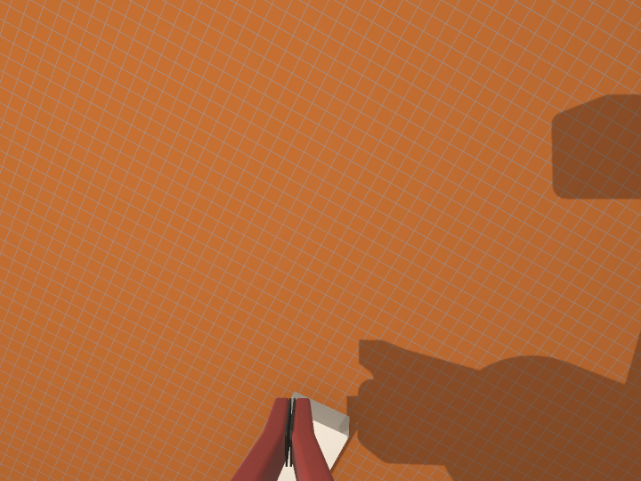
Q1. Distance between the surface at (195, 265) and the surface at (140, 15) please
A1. About 13.4 centimeters apart.

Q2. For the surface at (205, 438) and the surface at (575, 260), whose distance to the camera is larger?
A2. The surface at (205, 438) is deeper.

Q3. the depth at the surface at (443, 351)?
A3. Around 27.3 centimeters.

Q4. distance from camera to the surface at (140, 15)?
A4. It's 24.2 centimeters away.

